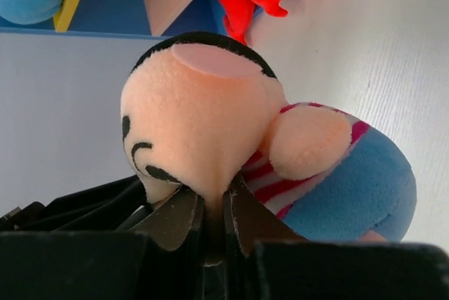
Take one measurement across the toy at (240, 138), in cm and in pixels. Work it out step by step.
True size: about 12.4 cm
Endpoints: (121, 96), (414, 200)
Size in pixels = sqrt((414 - 121)^2 + (200 - 96)^2) = 311 px
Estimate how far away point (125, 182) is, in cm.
17.3
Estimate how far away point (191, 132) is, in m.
0.102
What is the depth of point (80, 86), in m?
0.598
